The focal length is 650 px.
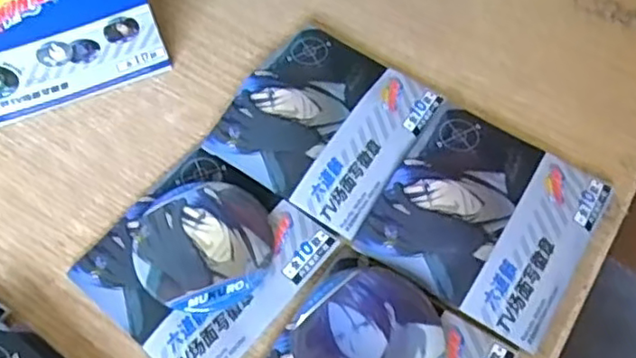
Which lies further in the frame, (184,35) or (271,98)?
(184,35)

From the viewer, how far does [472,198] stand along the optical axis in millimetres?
271

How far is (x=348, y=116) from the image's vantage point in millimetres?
294

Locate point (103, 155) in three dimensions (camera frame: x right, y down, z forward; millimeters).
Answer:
(-100, -11, 302)

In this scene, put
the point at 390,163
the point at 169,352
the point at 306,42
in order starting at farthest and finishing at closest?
the point at 306,42, the point at 390,163, the point at 169,352

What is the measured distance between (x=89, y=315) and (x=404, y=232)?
0.438ft

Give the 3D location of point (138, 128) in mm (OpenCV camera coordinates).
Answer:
(-86, -24, 309)

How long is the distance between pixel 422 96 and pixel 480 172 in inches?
1.88

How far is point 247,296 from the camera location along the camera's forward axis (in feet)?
0.857

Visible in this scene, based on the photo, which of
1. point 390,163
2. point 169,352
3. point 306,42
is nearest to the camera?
point 169,352

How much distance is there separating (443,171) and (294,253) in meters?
0.072

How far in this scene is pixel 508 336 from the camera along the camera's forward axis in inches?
9.88

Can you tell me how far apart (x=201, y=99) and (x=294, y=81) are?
0.157ft

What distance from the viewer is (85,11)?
271 millimetres

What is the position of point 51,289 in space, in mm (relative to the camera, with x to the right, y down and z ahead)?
(-112, 47, 272)

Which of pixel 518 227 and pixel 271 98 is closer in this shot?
pixel 518 227

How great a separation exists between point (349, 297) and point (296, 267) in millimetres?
28

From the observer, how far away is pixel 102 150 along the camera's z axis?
30.3 cm

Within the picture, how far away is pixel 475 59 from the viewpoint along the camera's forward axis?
321mm

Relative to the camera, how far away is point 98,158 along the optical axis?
30.1 cm

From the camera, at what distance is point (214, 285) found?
256 millimetres

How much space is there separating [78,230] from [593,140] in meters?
0.236

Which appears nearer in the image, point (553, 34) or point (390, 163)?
point (390, 163)
